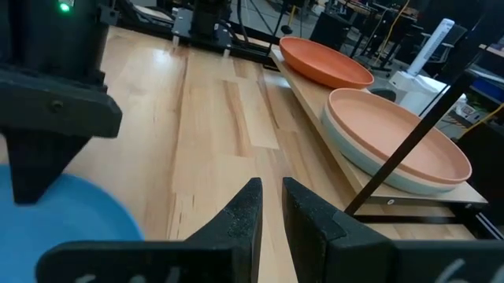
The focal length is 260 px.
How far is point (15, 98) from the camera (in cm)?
10.6
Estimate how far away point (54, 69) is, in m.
0.158
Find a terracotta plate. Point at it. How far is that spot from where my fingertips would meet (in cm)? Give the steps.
Where the fingertips would meet: at (275, 186), depth ~ 10.9 cm
Terracotta plate: at (335, 77), depth ~ 43.0 cm
Ahead = object depth - fingertip depth = 43.0 - 10.9 = 32.1 cm
Right of the fingertips ~ 13.3 cm
Down from the fingertips ~ -13.0 cm
Total distance = sqrt(ahead**2 + right**2 + down**2) = sqrt(32.1**2 + 13.3**2 + (-13.0)**2) = 37.1 cm
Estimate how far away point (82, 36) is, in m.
0.162
